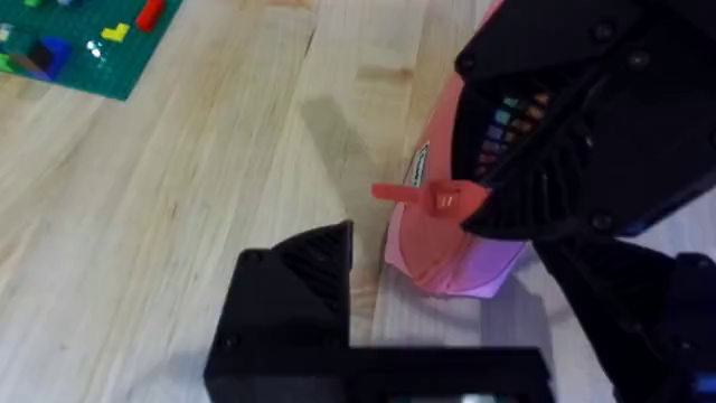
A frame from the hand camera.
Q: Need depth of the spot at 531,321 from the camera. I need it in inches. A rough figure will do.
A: 10 inches
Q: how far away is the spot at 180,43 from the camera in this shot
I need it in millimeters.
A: 331 millimeters
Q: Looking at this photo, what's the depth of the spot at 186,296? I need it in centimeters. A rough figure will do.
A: 26 centimeters
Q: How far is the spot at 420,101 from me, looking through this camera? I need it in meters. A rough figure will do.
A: 0.32 meters
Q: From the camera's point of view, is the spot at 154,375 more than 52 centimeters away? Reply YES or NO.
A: NO
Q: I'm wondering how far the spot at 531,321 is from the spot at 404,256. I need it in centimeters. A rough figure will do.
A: 10 centimeters
